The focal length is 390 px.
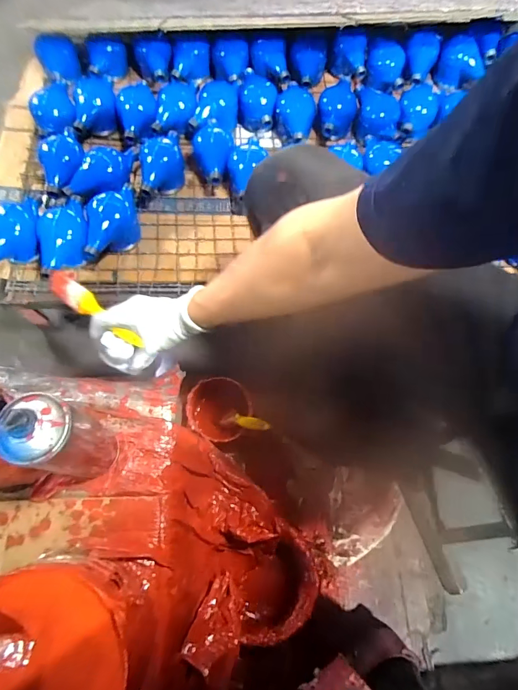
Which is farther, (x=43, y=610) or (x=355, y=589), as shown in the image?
(x=355, y=589)

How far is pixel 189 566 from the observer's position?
52.8 centimetres

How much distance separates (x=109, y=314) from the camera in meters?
0.51

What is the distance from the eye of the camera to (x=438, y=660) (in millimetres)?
602

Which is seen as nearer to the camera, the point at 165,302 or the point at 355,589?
the point at 165,302

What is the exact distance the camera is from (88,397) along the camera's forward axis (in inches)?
19.91

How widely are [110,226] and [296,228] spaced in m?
0.46

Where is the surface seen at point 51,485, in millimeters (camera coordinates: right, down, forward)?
(-241, 163, 451)

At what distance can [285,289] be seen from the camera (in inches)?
14.67

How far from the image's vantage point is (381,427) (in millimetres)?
760

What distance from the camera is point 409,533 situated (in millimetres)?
668

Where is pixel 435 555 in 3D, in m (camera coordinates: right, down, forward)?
(0.294, 0.351, 0.649)

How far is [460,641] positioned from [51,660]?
0.61 metres

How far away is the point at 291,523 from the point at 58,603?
0.39 metres

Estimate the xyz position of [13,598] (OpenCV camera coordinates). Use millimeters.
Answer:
(-220, 227, 349)

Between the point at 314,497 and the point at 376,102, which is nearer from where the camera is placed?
the point at 314,497

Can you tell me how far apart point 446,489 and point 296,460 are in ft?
0.87

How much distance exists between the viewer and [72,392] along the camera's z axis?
510 millimetres

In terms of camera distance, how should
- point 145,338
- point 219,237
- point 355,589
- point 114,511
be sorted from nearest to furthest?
1. point 114,511
2. point 145,338
3. point 355,589
4. point 219,237

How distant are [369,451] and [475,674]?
0.36m

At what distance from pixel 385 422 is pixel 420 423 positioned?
0.07m

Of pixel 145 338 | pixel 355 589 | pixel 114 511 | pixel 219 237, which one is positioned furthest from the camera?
pixel 219 237

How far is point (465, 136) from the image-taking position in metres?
0.20
